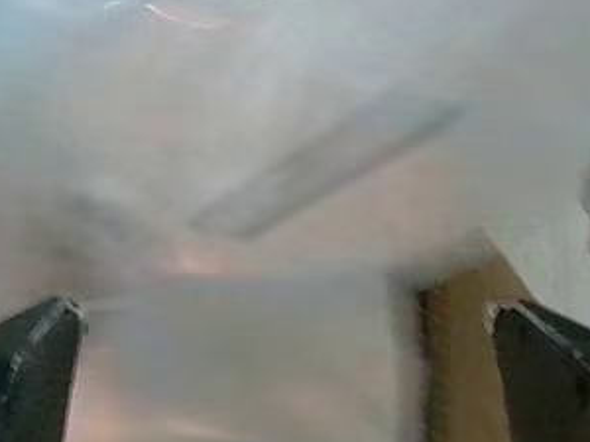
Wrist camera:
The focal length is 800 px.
Query: What distance is the surface at (537, 403) from the camera at?
Result: It's 99 mm away.
Query: Which is closest to the camera between the surface at (8, 409) and the surface at (69, 386)?
Result: The nearer one is the surface at (8, 409).
Query: Measure the surface at (12, 362) to the surface at (8, 409), straight line.
Result: That's roughly 6 mm.
